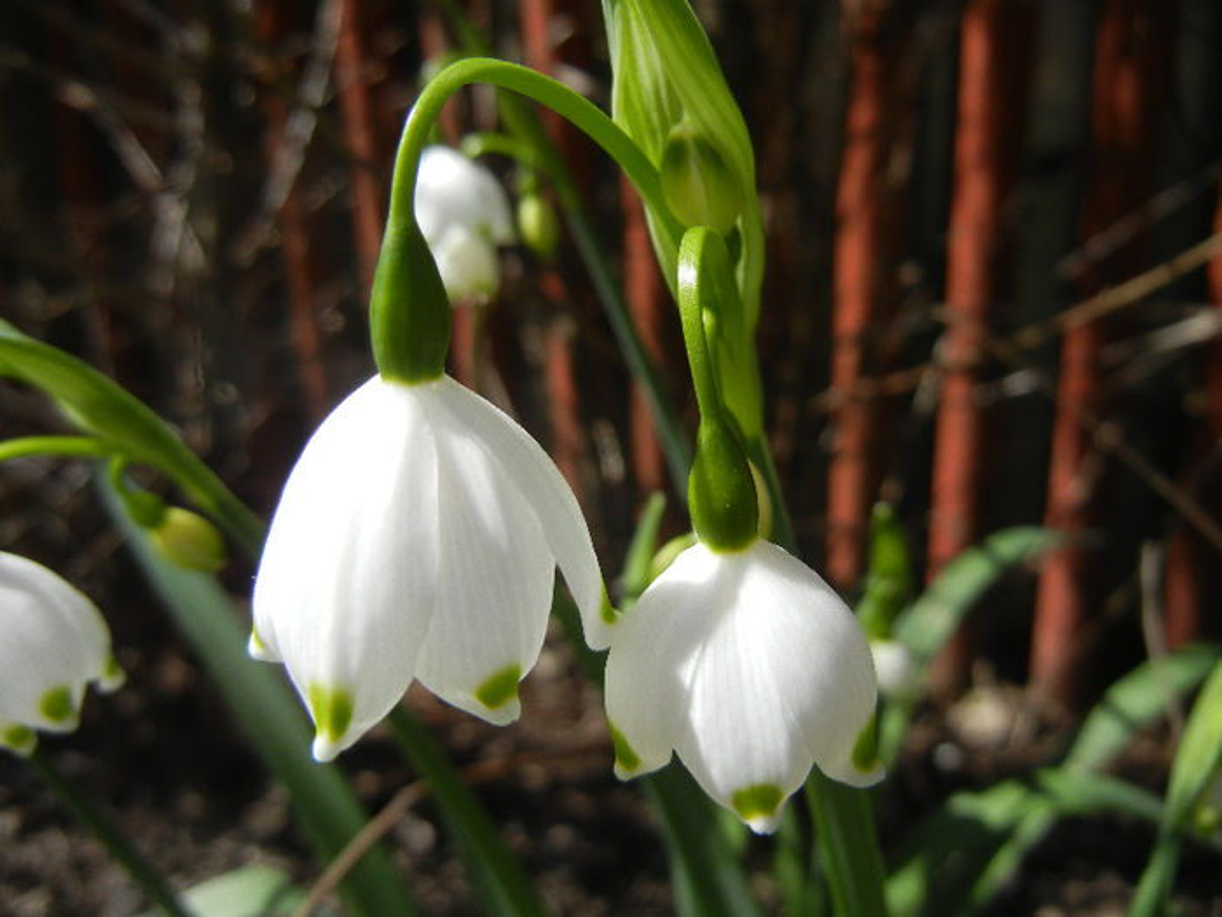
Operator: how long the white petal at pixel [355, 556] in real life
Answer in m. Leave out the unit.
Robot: 0.019
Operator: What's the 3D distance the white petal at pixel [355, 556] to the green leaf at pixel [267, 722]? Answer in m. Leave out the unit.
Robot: 0.071
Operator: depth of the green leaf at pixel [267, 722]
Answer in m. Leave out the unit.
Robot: 0.157
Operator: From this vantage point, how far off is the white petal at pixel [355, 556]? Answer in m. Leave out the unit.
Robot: 0.090
